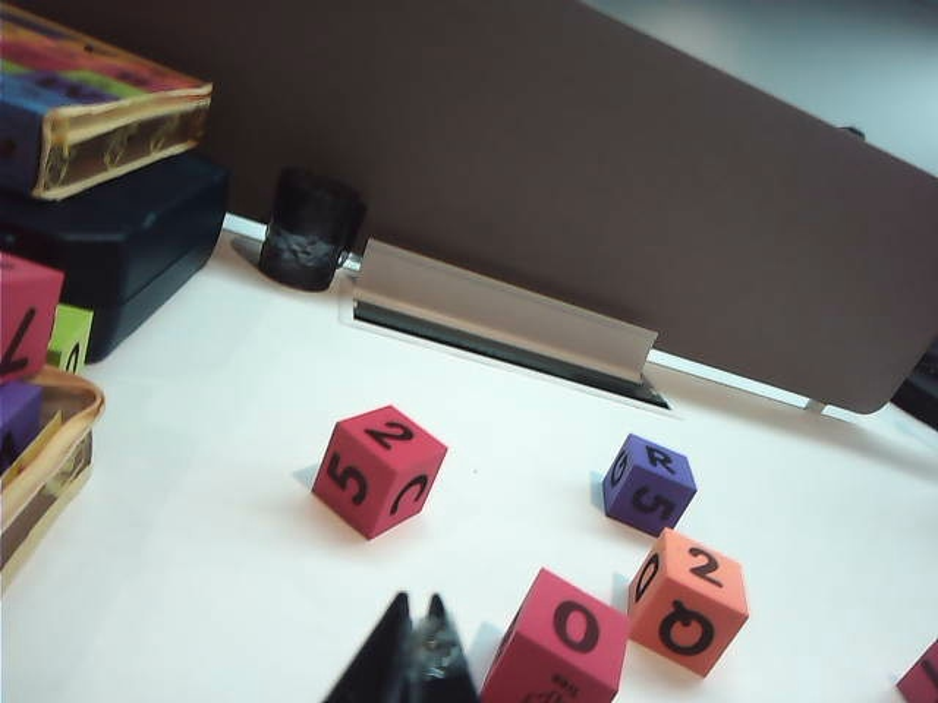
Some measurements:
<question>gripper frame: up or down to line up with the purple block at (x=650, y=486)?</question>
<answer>down</answer>
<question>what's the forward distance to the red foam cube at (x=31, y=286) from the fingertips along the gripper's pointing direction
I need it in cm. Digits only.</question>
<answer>21</answer>
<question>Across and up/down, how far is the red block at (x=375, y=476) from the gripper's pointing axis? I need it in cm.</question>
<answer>5 left, then 16 down</answer>
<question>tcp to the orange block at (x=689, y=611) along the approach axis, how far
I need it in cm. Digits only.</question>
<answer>20</answer>
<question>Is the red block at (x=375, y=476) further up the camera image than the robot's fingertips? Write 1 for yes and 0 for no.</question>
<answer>1</answer>
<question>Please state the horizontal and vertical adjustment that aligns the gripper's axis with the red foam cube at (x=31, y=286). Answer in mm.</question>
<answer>195 left, then 40 down</answer>
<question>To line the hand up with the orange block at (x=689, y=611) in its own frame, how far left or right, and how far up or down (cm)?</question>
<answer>13 right, then 23 down</answer>
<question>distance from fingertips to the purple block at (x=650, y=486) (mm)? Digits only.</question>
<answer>423</answer>
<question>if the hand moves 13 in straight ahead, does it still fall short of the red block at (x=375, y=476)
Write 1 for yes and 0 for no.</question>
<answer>0</answer>
